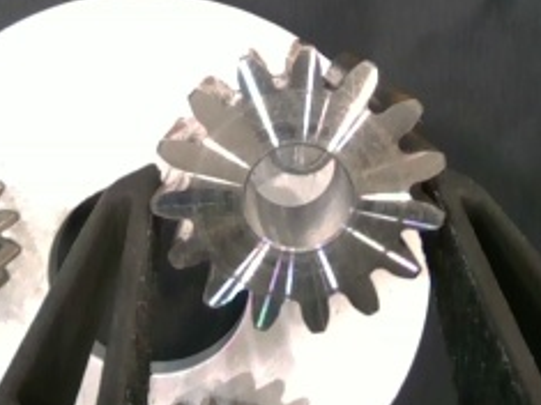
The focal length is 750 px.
dist the smaller gear near x=295, y=203 to the spot at x=173, y=40:
8 centimetres
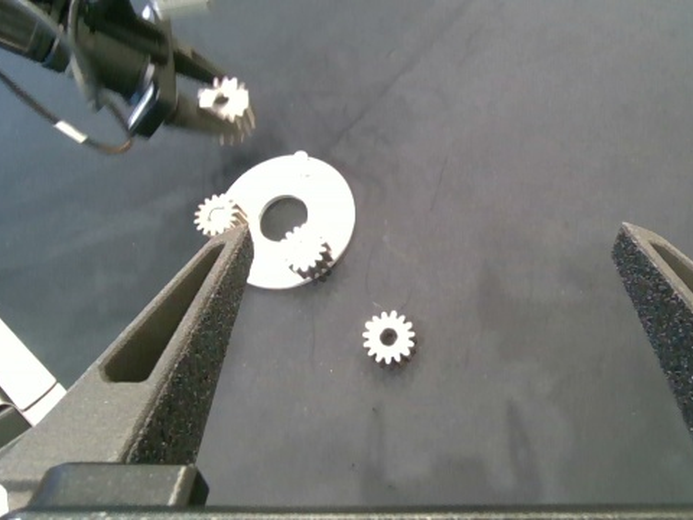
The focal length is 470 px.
dist the smaller gear near x=390, y=337 to the spot at x=452, y=288:
7 centimetres
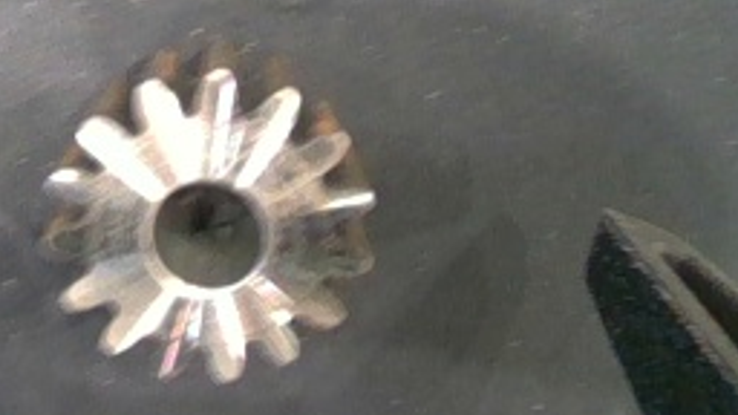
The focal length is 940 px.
dist the spot at x=263, y=226 to the spot at x=514, y=231:
5 centimetres
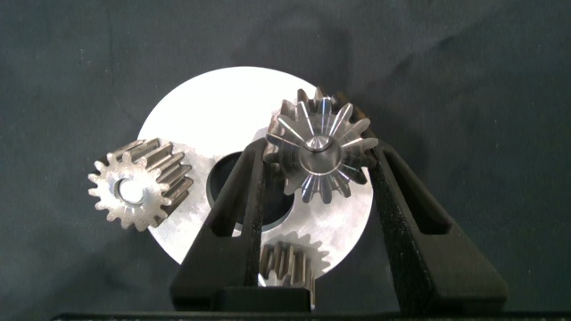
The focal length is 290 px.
dist the star-toothed gear near x=317, y=152 to the larger gear near x=134, y=187:
9 centimetres
